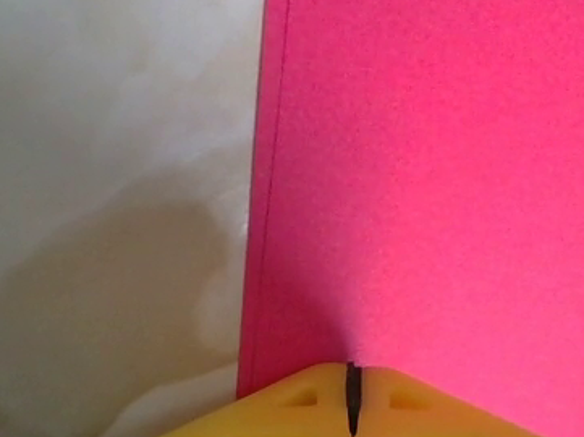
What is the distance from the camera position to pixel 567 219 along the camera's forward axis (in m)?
0.119

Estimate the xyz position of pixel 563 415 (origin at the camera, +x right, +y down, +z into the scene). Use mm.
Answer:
(64, 46, 147)

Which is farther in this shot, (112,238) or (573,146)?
(573,146)

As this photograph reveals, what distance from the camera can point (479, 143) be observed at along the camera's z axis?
9.6 centimetres

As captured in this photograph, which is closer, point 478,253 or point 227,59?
point 227,59

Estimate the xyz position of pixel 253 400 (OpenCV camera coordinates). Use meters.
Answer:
(-0.005, 0.023, 0.082)

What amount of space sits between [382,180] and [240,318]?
0.026 meters

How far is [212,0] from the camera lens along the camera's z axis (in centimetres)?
6.5

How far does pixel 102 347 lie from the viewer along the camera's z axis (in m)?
0.072

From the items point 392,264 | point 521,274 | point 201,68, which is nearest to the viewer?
point 201,68

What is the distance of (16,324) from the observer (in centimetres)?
6.5

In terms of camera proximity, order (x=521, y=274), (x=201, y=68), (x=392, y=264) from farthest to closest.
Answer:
1. (x=521, y=274)
2. (x=392, y=264)
3. (x=201, y=68)

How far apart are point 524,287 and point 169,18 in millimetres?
85

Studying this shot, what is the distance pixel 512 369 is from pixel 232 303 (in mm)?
71

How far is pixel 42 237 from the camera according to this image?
0.208ft

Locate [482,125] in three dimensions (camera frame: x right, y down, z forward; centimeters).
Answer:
(3.0, -1.4, 9.6)

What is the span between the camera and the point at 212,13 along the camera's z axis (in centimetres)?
6.5

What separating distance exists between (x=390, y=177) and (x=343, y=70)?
1.8cm

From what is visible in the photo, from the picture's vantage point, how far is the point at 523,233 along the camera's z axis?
112mm

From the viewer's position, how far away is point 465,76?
90 mm

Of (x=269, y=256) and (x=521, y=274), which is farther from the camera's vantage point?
(x=521, y=274)

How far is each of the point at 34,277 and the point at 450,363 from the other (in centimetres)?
7.3
